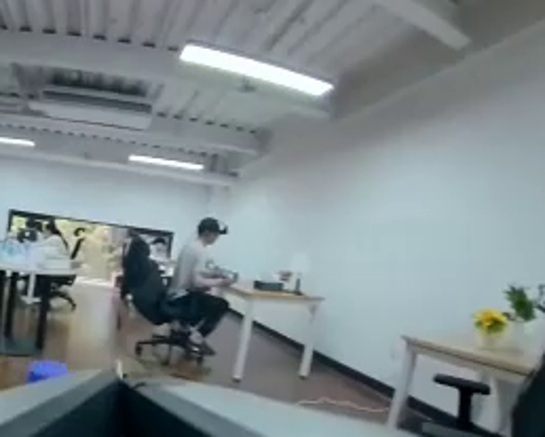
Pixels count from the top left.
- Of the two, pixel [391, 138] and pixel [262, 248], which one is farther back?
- Pixel [262, 248]
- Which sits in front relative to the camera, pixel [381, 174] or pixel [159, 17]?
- Pixel [159, 17]
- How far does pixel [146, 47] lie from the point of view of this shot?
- 2.67 m
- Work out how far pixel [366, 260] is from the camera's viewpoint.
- 3.22 m
